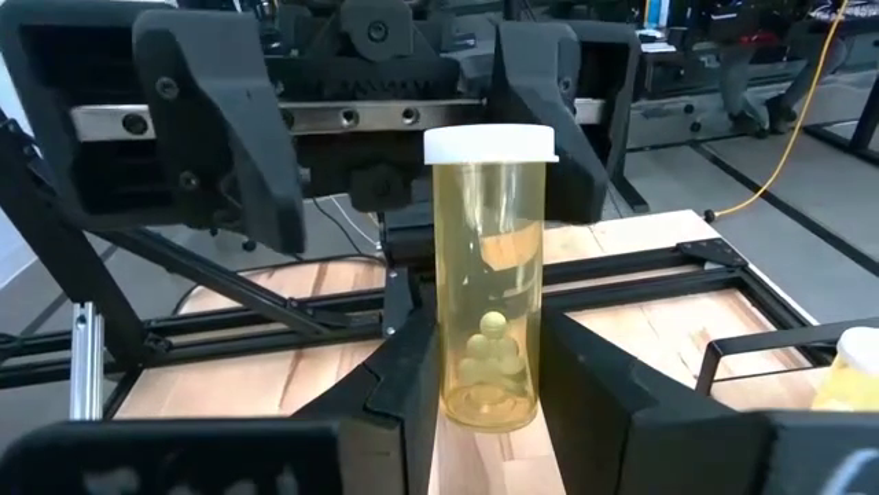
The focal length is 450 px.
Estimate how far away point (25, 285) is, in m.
2.312
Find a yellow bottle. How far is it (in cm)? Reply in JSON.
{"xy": [849, 389], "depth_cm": 20.6}
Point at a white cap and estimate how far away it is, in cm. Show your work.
Pixel: (486, 143)
Opposite edges: (425, 145), (554, 142)
Span in the image = √((554 - 425)² + (145 - 142)²) = 129 px
Physical span ≈ 2.7 cm
Depth = focal length · physical span / span in the image = 450 · 2.7 / 129 = 9.4 cm
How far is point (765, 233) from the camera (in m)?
2.027
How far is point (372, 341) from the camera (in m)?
0.525
